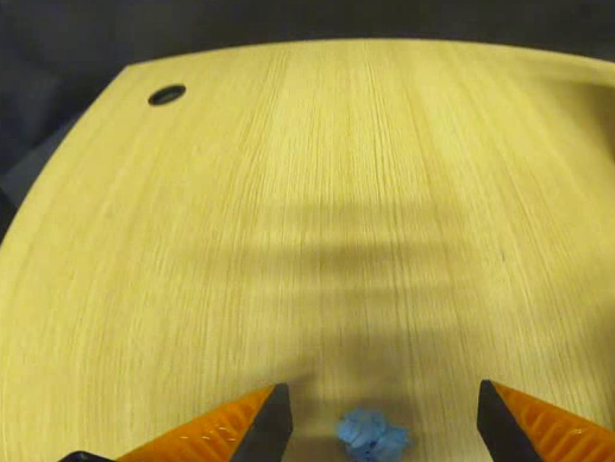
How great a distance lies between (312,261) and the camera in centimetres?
24.9

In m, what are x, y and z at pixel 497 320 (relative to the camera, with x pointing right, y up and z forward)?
(0.114, -0.063, 0.204)

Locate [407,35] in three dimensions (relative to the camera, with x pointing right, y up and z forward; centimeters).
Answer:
(12.2, 30.2, 43.9)

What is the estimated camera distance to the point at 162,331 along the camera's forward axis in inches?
9.08

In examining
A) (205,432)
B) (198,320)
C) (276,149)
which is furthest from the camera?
(276,149)

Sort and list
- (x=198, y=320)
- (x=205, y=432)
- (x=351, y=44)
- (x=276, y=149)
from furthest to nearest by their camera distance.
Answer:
(x=351, y=44)
(x=276, y=149)
(x=198, y=320)
(x=205, y=432)

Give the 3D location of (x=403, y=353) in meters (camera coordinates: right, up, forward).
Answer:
(0.053, -0.079, 0.201)

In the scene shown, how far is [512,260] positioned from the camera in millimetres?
231

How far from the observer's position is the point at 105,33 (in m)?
0.437

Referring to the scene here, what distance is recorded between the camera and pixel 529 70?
38.7 centimetres

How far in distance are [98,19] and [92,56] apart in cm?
7.4

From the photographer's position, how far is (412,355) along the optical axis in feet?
0.655

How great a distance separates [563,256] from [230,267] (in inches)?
9.23

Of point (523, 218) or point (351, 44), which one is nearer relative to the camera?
point (523, 218)

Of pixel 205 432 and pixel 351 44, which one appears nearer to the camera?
pixel 205 432

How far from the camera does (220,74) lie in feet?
1.435

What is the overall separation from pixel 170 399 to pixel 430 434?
15.2 centimetres

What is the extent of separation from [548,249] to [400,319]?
0.125 metres

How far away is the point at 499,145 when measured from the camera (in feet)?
1.002

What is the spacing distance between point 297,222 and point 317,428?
0.517 feet

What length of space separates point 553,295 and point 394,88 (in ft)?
0.962

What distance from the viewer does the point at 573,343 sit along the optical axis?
7.25 inches

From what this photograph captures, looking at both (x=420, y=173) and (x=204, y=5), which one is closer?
(x=420, y=173)
